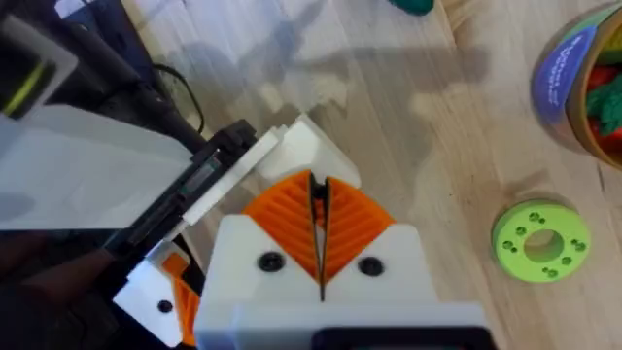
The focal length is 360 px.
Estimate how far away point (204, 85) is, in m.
0.376
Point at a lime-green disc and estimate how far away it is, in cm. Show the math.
Pixel: (542, 262)
Edges: (541, 199), (541, 282)
Apparent size = 282 - 199 = 83 px
True size ≈ 8.9 cm
Depth = focal length · true size / apparent size = 360 · 8.9 / 83 = 38.6 cm
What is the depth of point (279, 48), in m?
0.357
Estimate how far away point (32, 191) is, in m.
0.136
